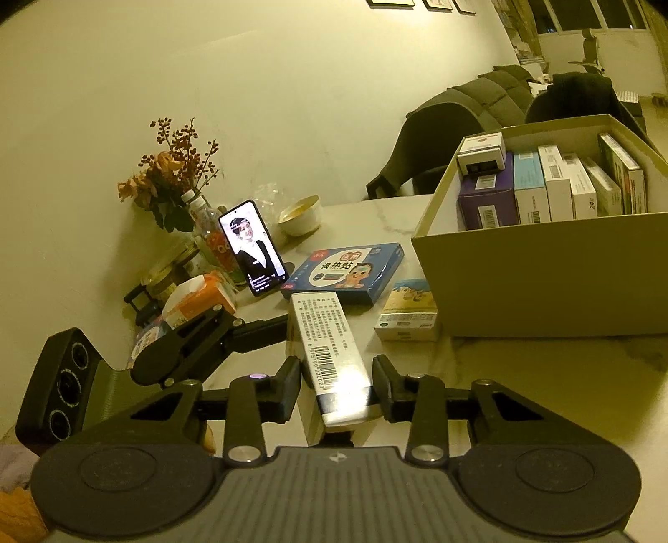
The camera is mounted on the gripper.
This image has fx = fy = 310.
- Work out how far the point at [265, 135] is from the camera's viewpoint.
- 34.4 inches.
- Depth ordering question: the point at [289, 223] in front of the point at [596, 365] relative to the camera? (Y/N)
- N.
- What depth does the camera see the point at [218, 280] at?
- 21.8 inches.
- Distance from the point at [289, 223] to the point at [492, 43]?
- 123.8 inches.
- Give me the depth of the point at [482, 97].
- 58.2 inches.
